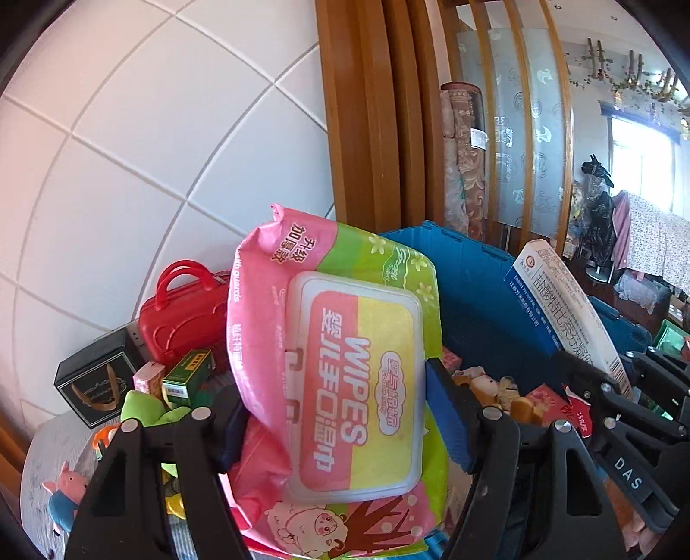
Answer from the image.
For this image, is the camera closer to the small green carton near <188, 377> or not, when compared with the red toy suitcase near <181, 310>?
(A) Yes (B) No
A
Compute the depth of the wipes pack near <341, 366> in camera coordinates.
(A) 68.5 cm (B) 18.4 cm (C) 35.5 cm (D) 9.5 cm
D
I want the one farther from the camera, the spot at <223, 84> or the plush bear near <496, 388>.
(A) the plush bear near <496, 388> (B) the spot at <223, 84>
B
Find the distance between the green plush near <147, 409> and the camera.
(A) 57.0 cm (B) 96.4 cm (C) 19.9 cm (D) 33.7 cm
D
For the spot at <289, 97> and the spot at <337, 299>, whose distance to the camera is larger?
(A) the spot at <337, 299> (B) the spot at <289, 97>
B
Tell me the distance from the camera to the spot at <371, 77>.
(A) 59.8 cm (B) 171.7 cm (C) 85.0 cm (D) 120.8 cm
A
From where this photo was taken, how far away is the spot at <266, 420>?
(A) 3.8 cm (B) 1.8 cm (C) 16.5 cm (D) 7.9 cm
D
